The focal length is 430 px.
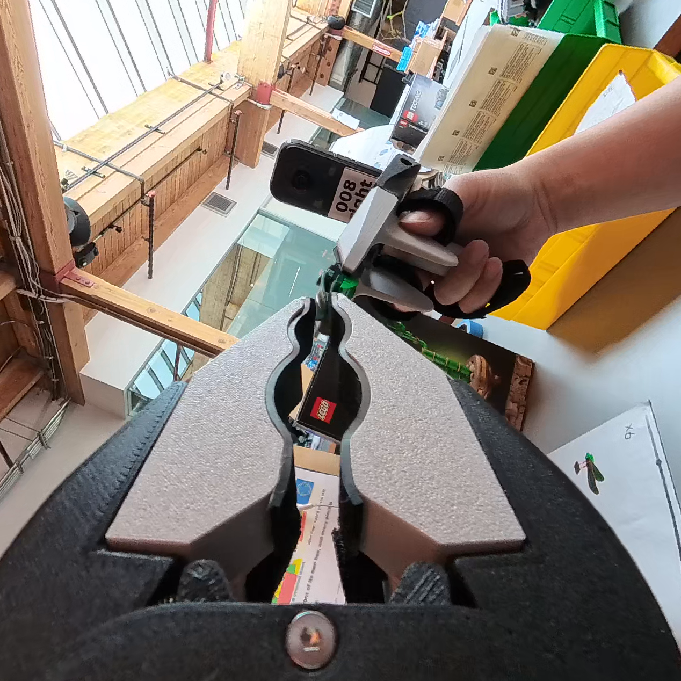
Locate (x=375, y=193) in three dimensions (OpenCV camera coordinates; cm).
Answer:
(1.8, -7.6, 22.3)

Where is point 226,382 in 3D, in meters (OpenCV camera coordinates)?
(-0.025, 0.009, 0.095)

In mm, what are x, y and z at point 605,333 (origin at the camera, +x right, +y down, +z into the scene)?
(281, -8, 474)

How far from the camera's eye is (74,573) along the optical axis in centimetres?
5.9

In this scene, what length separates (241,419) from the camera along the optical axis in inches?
3.37

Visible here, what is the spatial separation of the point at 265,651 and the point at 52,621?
1.09 inches

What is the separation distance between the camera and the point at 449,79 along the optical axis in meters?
2.021

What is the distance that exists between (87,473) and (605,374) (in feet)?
1.594

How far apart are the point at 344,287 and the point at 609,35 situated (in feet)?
2.309

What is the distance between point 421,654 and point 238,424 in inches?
1.94

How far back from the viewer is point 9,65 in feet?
7.061

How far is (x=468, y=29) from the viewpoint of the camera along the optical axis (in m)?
1.991

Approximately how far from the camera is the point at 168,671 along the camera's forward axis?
47mm

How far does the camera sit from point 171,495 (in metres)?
0.070

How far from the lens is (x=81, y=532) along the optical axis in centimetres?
6.4

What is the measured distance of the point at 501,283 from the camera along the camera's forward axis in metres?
0.273
